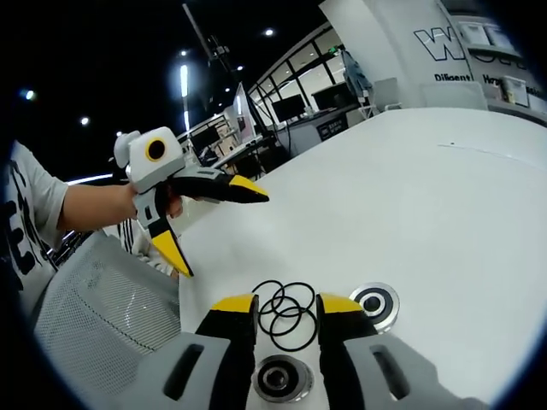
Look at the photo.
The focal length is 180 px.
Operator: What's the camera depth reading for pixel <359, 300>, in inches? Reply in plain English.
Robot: I'd say 4.5 in.
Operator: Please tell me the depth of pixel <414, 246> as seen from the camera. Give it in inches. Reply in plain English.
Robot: About 5.5 in.
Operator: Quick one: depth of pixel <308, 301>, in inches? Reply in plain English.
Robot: 6.0 in from the camera.
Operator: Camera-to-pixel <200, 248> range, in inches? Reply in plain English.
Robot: Around 13.5 in.
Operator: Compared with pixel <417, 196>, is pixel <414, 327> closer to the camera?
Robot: Yes.
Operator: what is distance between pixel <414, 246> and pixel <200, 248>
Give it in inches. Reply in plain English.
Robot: About 14.4 in.
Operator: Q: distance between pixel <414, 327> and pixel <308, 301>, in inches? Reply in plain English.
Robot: Looks like 3.9 in.
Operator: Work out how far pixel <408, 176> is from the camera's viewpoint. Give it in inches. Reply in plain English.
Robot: That's 9.3 in.
